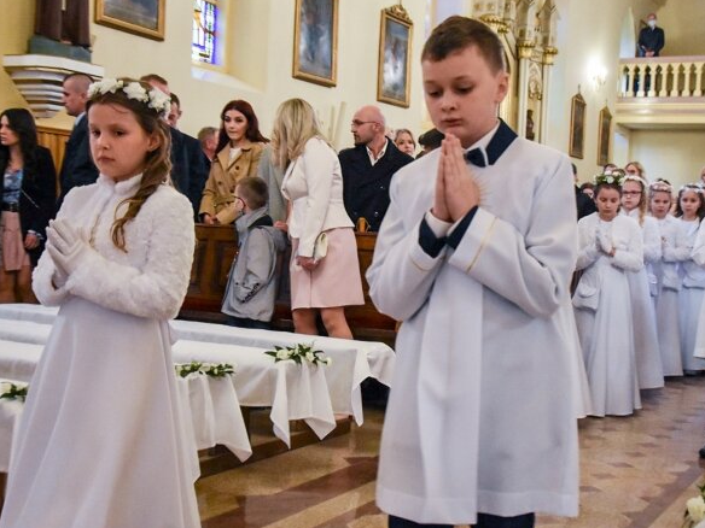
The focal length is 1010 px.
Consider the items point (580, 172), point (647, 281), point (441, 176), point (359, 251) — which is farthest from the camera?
point (580, 172)

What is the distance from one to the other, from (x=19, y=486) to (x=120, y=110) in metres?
1.10

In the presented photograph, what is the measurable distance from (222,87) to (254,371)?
245 inches

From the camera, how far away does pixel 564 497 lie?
224 centimetres

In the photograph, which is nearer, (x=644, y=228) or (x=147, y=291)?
(x=147, y=291)

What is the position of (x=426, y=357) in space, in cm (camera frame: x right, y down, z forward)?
(17, 21, 226)

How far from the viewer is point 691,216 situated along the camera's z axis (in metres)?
9.80

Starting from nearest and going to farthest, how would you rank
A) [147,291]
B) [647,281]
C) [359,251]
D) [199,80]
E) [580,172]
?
1. [147,291]
2. [359,251]
3. [647,281]
4. [199,80]
5. [580,172]

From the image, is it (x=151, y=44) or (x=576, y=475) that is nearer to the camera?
(x=576, y=475)

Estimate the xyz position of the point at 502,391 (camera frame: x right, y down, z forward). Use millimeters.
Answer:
(336, 285, 2255)

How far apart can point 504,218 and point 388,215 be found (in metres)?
0.33

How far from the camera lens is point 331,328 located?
252 inches

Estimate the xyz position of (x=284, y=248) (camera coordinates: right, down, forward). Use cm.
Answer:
(-45, -10, 679)

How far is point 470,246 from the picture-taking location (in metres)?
2.21

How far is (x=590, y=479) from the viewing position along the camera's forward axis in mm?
5244

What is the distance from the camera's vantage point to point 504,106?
18.4 metres

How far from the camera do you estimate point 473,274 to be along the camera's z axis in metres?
2.23

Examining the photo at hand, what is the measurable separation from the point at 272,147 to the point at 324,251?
2.57 ft

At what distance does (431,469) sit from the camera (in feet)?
7.14

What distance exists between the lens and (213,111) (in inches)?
418

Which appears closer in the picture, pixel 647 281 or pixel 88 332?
pixel 88 332

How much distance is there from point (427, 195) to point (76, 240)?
1.03m

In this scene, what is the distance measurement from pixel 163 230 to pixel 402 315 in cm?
88
